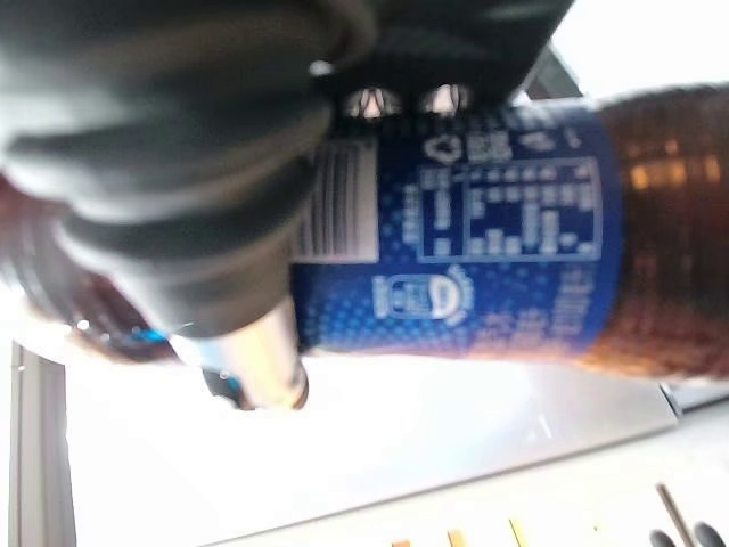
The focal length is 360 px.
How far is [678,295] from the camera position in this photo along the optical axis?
2.72 inches

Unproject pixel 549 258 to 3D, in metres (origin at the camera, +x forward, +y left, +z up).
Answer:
(0.073, -0.041, 0.007)

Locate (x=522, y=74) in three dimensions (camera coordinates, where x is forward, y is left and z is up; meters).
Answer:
(0.078, -0.038, 0.047)

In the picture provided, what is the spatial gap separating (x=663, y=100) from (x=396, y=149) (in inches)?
2.02

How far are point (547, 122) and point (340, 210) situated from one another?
4.8 cm

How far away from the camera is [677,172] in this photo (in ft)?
0.229

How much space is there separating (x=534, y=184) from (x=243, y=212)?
57mm

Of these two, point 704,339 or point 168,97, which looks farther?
point 704,339

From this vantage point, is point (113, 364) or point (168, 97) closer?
point (168, 97)

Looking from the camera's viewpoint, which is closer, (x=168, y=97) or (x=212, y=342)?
(x=168, y=97)

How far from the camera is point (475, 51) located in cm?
7.2

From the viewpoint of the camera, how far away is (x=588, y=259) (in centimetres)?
7.1

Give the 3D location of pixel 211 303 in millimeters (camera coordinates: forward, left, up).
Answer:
(62, 24, -2)

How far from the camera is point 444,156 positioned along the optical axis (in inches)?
3.13

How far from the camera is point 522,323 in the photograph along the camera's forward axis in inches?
2.99

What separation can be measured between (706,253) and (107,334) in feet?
0.400

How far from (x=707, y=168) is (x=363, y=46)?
0.069 metres

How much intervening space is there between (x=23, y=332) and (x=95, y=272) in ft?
0.099

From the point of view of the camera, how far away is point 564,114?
7.6 cm

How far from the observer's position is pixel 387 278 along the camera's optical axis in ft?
0.252

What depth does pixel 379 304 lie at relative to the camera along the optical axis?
7.5 cm
